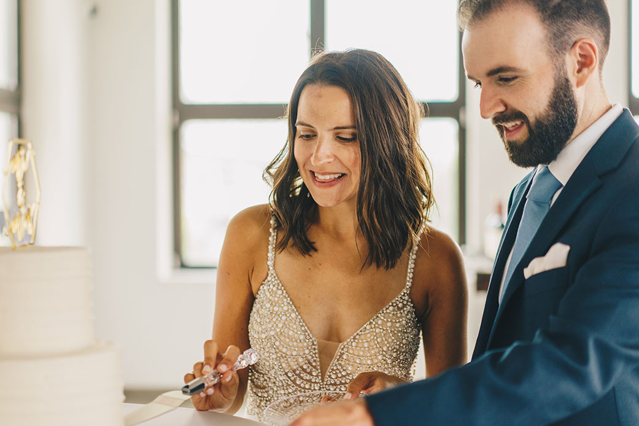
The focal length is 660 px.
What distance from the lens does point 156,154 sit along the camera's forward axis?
14.4ft

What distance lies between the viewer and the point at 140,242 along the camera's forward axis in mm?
4417

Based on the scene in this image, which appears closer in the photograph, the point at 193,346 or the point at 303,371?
the point at 303,371

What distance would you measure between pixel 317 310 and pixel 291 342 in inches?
4.4

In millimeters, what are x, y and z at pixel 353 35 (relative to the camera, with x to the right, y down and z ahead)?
(237, -1223, 4548)

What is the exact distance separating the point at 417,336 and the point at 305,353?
32 centimetres

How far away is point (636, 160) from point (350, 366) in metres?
0.99

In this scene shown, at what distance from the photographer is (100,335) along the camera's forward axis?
4458 millimetres

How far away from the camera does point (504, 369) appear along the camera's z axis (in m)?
0.89

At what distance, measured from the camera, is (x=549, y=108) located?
1.14 m

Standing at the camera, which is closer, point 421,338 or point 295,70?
point 421,338

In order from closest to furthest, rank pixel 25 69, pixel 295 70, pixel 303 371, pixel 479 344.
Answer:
1. pixel 479 344
2. pixel 303 371
3. pixel 25 69
4. pixel 295 70

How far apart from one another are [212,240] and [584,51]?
383cm

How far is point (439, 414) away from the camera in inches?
34.5

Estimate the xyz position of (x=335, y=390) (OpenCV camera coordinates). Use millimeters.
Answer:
(43, 480, 1793)

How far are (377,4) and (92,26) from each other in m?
1.93

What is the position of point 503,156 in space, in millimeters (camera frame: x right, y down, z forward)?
(1164, -355, 4175)

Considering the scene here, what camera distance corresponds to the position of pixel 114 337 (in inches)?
175

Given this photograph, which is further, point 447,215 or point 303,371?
point 447,215

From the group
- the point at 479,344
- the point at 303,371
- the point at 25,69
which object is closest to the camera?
the point at 479,344

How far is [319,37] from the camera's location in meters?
4.49

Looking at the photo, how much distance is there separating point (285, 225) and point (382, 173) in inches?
13.2

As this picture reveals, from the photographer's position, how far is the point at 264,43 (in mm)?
4657
